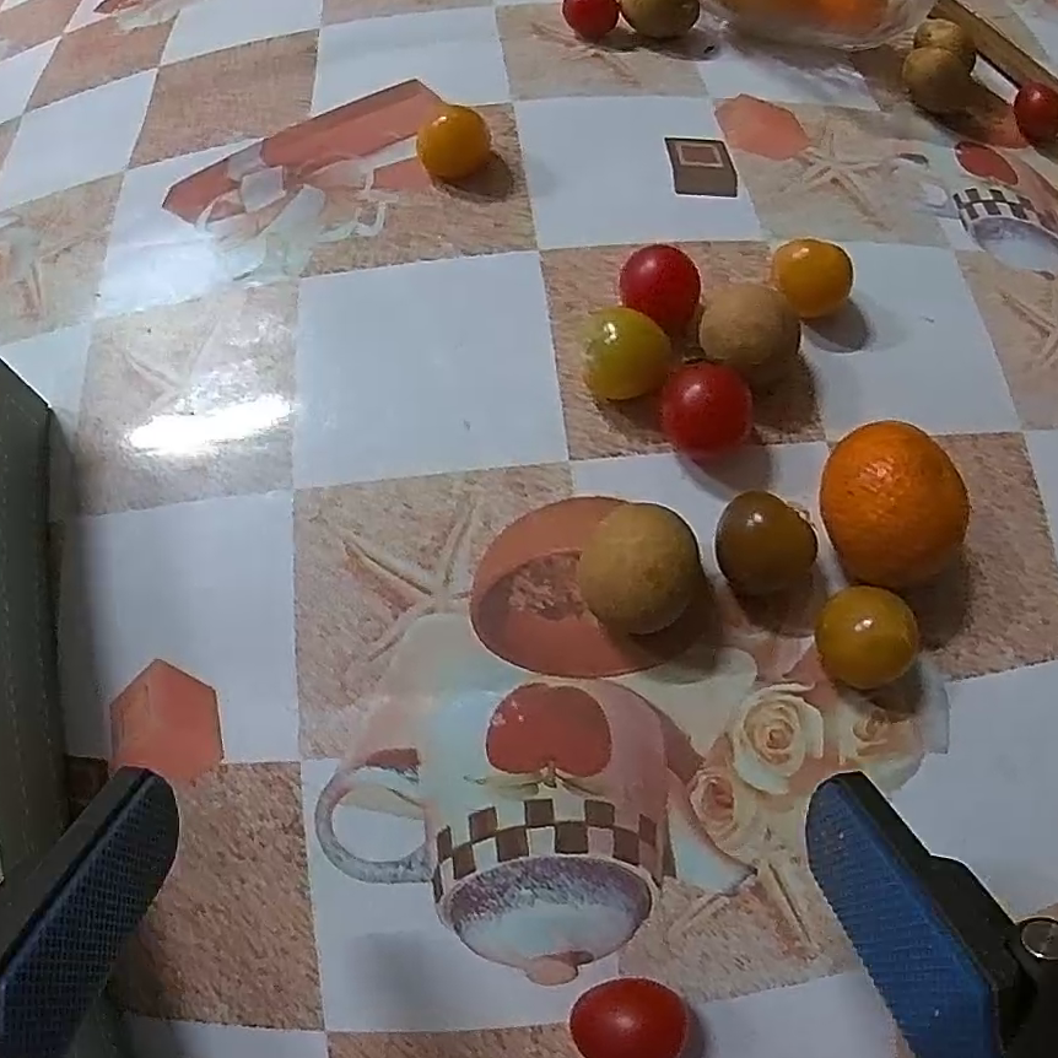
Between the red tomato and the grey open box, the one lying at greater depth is the grey open box.
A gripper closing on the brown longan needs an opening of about 26 mm.
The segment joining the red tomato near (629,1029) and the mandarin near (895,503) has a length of 119 mm.
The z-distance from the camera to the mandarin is 140 mm.
